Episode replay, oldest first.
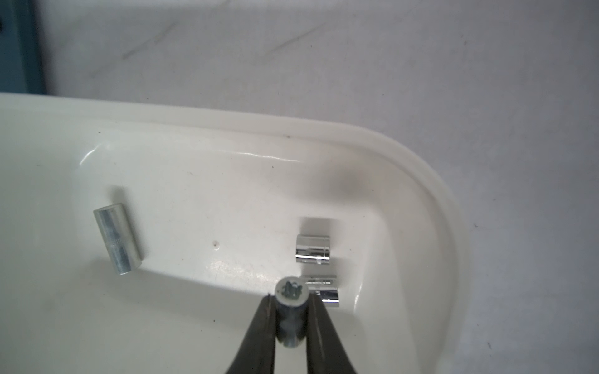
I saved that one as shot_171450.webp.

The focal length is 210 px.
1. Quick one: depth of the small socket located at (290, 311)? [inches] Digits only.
3.1
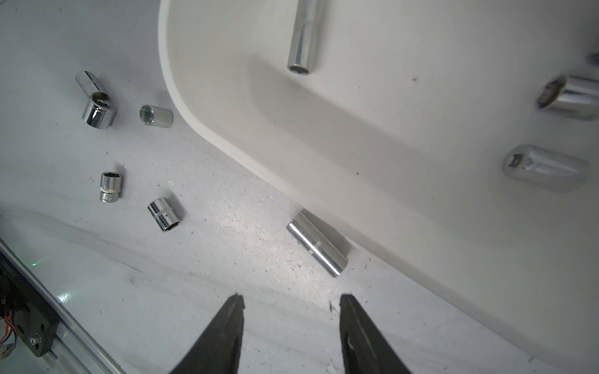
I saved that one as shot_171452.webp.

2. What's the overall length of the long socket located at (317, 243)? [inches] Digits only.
2.0
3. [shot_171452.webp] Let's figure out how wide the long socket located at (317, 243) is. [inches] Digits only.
0.6
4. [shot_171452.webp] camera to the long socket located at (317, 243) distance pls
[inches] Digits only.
6.2
